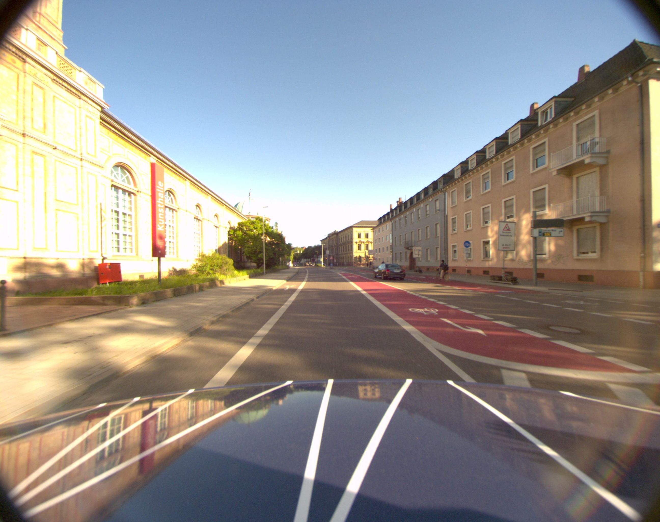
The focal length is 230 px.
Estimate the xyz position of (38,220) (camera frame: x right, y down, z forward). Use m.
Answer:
(-11.78, -1.74, 9.32)

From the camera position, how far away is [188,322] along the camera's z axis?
21.5 feet

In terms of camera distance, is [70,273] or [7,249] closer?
[7,249]

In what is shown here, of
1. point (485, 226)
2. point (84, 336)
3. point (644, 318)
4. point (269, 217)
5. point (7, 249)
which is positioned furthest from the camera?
point (269, 217)

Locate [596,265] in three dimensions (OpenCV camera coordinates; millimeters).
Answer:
(16117, 139, 14080)

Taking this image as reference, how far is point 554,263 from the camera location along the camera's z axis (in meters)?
16.6

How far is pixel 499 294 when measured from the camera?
11.2 m

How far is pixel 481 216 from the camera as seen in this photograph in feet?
79.0

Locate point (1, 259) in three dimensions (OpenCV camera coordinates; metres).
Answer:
(-11.16, -0.14, 7.83)

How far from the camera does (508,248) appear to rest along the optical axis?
15.9 metres

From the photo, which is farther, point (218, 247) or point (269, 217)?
point (269, 217)

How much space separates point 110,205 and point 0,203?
543 cm

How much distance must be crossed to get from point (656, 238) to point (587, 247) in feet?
9.68

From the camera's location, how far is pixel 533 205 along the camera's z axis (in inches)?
716

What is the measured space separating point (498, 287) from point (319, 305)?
11.9 metres

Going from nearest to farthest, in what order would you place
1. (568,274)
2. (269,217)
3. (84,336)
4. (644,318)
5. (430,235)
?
(84,336)
(644,318)
(568,274)
(430,235)
(269,217)

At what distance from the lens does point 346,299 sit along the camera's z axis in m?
10.2

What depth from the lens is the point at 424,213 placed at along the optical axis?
3688cm

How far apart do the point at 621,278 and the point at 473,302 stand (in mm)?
11306

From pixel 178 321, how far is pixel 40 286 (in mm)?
7640

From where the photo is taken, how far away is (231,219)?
114 feet

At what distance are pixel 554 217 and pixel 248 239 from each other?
3180cm

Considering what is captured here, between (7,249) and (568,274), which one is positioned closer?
(7,249)
